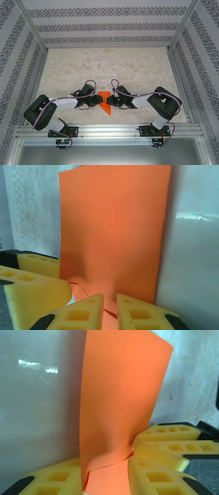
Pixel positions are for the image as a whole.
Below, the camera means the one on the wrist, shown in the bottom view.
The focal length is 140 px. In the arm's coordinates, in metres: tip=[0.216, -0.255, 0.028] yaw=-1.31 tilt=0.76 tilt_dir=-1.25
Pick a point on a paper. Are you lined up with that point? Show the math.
Paper: pixel (119, 398)
Where the gripper would land, going straight down: (98, 455)
Gap right in the image ≈ 0.022 m
Gap up in the image ≈ 0.039 m
Image right, in the arm's axes = (cos(yaw), sin(yaw)) = (cos(-1.31), sin(-1.31)) = (0.258, -0.966)
Image up, in the arm's axes = (-sin(yaw), cos(yaw)) = (0.966, 0.258)
Move = gap right × image right + gap up × image up = 0.022 × (0.258, -0.966) + 0.039 × (0.966, 0.258) = (0.043, -0.011) m
Target = tip + move = (0.216, -0.255) + (0.043, -0.011) = (0.259, -0.266) m
Length of the move = √(0.043² + (-0.011)²) = 0.044 m
Lined up (within 0.02 m)? 0.044 ≥ 0.02, so no
